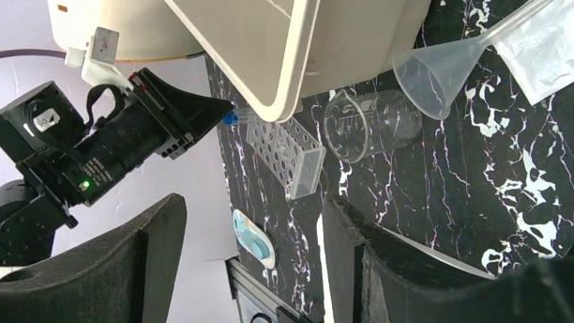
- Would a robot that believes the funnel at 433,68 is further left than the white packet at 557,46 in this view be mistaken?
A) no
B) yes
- A
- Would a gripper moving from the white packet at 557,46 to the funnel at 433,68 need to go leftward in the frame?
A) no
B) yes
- B
